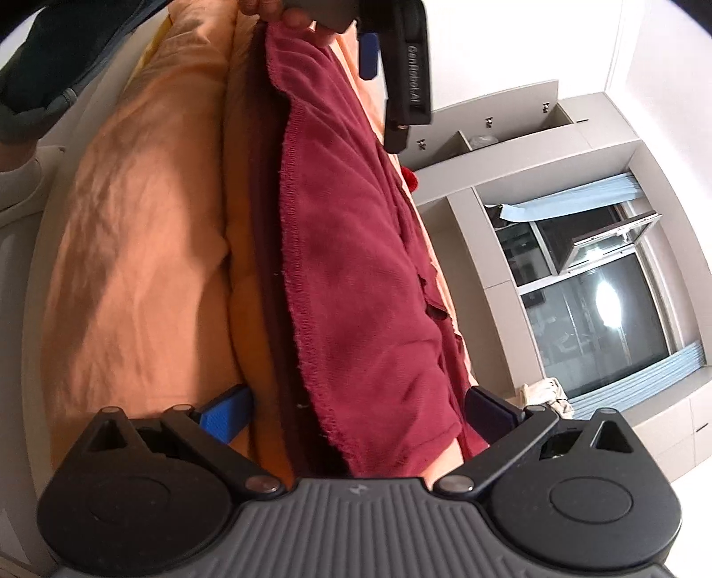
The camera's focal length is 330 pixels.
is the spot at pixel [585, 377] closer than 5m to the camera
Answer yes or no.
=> Yes
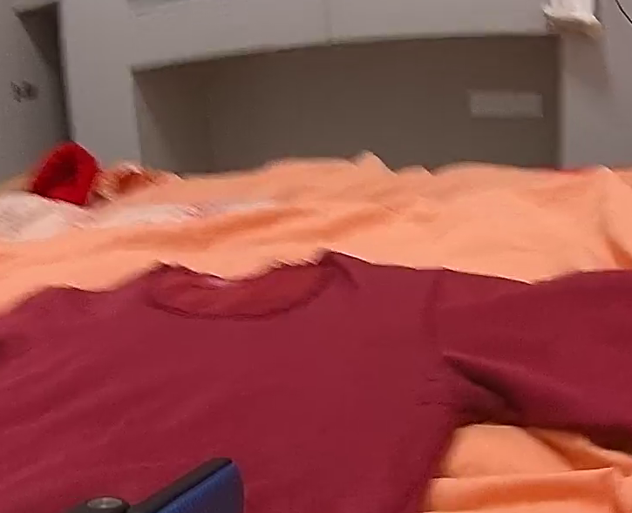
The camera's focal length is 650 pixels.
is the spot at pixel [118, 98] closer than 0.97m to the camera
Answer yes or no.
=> No
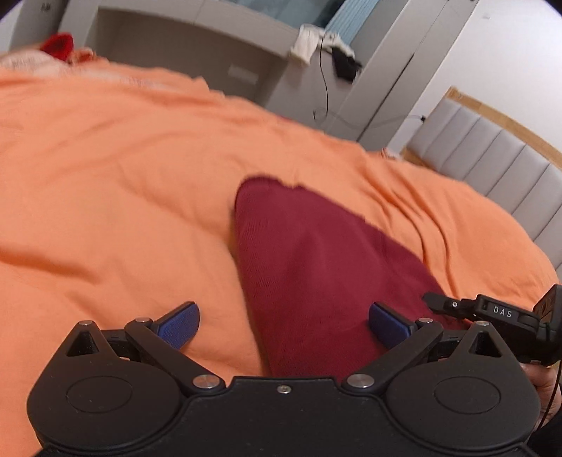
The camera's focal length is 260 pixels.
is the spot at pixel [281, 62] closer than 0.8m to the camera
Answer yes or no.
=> No
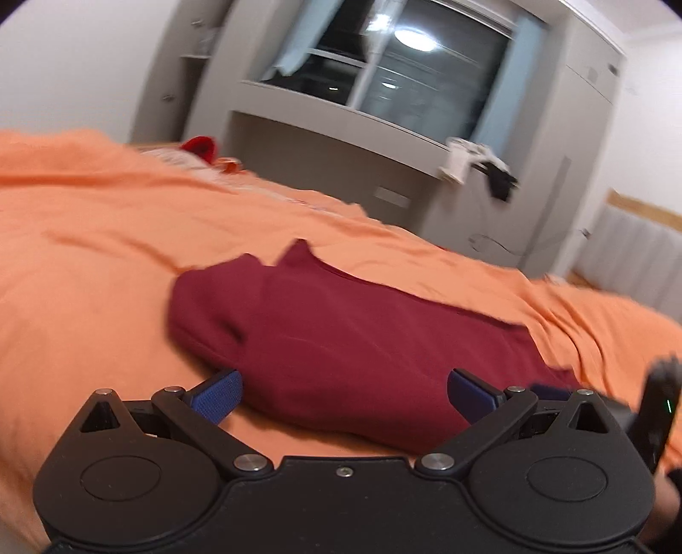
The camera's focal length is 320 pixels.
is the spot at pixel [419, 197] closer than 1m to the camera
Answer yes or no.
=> No
